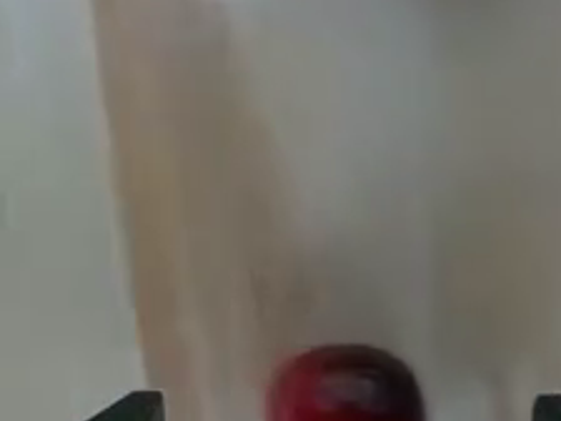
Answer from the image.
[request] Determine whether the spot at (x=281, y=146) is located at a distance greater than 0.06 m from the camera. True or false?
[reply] true
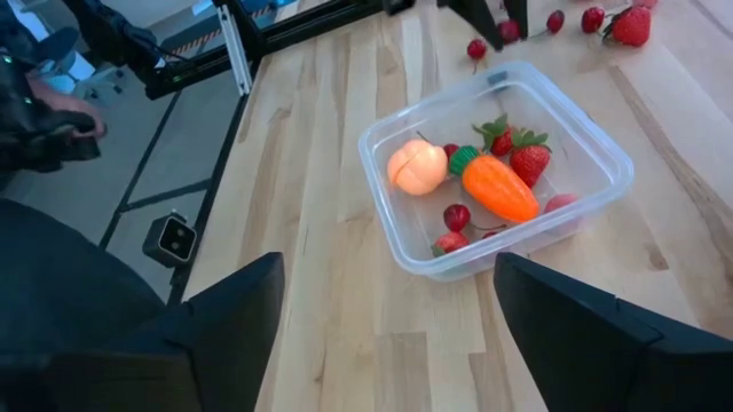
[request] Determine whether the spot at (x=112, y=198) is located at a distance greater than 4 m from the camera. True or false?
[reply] false
